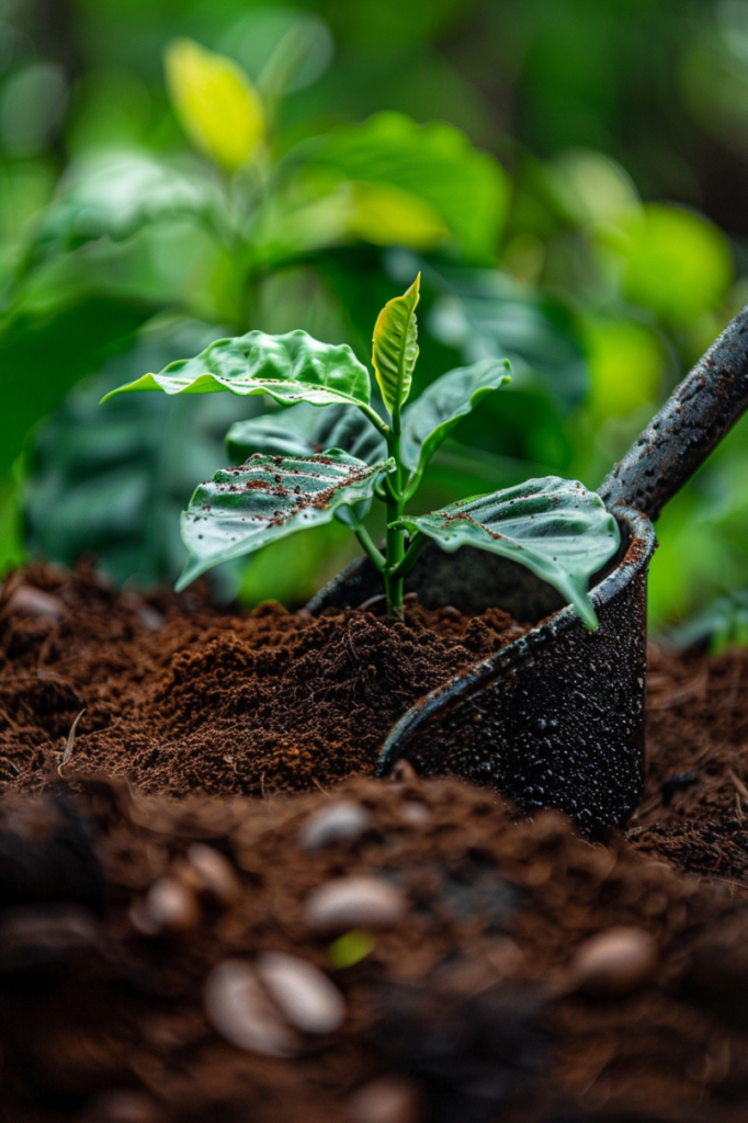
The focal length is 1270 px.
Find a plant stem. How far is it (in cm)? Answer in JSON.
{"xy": [395, 531], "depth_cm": 26.3}
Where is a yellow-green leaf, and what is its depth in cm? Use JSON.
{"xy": [396, 347], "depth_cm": 25.8}
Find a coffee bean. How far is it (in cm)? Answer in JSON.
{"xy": [354, 904], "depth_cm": 19.4}
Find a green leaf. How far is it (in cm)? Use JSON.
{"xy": [267, 372], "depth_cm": 24.5}
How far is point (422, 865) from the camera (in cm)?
20.3
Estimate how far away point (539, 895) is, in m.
0.200
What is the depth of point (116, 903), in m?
0.194
